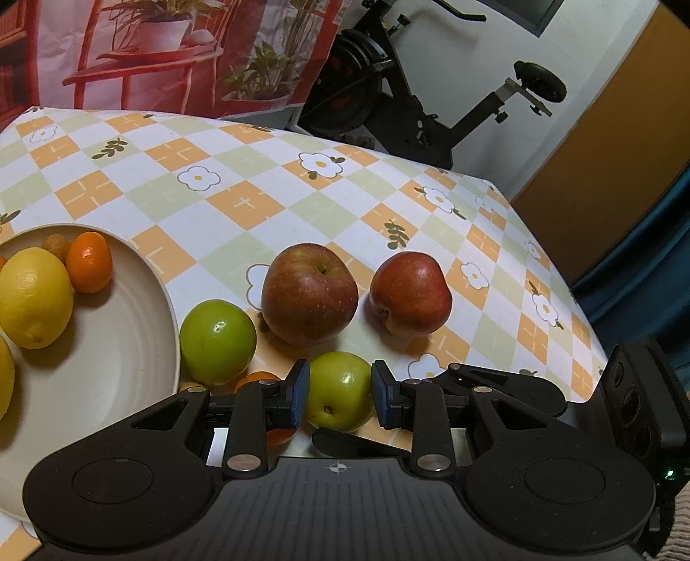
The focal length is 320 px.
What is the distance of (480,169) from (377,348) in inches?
54.52

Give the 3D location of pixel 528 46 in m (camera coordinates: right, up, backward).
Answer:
(0.796, 1.028, -0.873)

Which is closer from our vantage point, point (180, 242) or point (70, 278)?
point (70, 278)

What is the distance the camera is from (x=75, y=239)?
0.158 meters

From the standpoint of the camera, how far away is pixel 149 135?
297 mm

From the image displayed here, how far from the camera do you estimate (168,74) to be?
59.7cm

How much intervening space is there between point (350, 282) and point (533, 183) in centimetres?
82.4

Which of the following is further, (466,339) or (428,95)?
(428,95)

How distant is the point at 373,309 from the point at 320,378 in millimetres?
109

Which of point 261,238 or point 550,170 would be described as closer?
point 261,238

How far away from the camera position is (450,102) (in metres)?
1.207

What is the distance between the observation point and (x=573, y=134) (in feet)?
2.000

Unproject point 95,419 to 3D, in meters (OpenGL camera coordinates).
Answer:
(-0.139, -0.073, -0.135)

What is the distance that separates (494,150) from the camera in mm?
1236

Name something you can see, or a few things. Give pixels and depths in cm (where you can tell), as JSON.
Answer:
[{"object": "plate", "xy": [130, 345], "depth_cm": 16.8}, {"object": "lemon", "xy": [35, 297]}, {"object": "larger apple", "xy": [311, 293], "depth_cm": 18.8}, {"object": "mandarin", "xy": [91, 267], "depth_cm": 15.7}, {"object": "small round fruit", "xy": [218, 341], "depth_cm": 16.1}]

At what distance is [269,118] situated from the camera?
3.589 feet

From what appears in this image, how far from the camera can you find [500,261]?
16.12 inches

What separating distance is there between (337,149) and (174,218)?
0.264 metres
